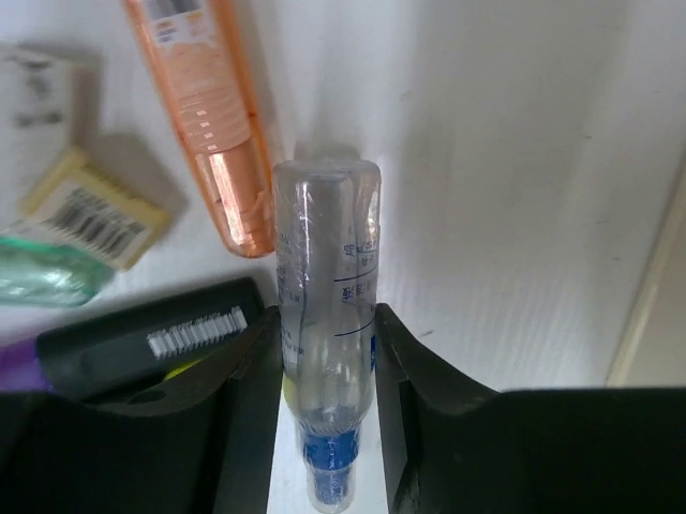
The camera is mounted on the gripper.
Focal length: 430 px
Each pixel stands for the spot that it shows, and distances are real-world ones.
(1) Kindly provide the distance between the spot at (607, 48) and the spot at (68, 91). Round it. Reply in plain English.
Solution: Straight-line distance, the spot at (607, 48) to the spot at (68, 91): 17 centimeters.
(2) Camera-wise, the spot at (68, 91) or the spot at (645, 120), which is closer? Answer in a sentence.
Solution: Of the spot at (68, 91) and the spot at (645, 120), the lower depth value goes to the spot at (68, 91).
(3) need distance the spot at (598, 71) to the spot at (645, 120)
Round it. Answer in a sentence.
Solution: The straight-line distance between the spot at (598, 71) and the spot at (645, 120) is 3 centimeters.
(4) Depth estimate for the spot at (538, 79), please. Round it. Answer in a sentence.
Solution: From the lens, the spot at (538, 79) is about 14 centimeters away.
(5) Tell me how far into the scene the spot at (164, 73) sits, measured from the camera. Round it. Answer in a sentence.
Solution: From where the picture was taken, the spot at (164, 73) is about 11 centimeters away.
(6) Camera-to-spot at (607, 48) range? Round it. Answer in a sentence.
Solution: Seen from the camera, the spot at (607, 48) lies at a depth of 14 centimeters.
